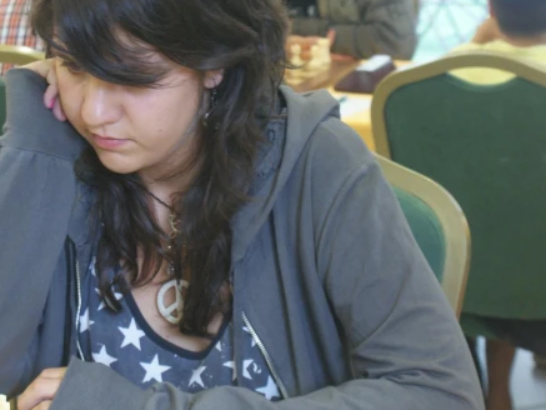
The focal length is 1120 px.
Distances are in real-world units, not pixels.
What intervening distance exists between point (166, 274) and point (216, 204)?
13 cm

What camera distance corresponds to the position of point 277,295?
131 cm

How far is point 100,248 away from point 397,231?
36 centimetres

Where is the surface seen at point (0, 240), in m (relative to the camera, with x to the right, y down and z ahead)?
(-0.31, 0.04, 1.28)

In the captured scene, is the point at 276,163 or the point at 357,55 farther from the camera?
the point at 357,55

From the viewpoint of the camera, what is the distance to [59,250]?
1.31 meters

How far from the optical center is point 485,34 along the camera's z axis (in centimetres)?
335

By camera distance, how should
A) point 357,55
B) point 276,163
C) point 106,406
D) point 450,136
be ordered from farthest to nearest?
point 357,55
point 450,136
point 276,163
point 106,406

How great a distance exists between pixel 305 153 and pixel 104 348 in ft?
1.10

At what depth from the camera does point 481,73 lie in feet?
9.65

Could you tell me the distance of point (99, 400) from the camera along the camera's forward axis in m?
1.11

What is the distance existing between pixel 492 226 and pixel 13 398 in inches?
58.0

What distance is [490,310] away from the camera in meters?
2.61

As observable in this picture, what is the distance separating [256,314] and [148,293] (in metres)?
0.14

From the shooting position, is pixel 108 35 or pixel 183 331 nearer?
pixel 108 35

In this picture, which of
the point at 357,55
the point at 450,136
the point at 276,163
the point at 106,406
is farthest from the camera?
the point at 357,55

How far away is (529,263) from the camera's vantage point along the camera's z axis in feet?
8.37

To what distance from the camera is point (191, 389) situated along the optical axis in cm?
131

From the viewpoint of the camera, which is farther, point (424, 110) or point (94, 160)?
point (424, 110)

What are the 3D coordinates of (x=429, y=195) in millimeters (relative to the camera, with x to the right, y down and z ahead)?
(207, -13, 1505)

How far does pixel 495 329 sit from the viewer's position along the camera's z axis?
2.66 m

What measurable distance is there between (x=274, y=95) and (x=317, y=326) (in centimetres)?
28

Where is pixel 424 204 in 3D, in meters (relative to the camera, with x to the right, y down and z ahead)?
(0.20, 0.00, 1.50)
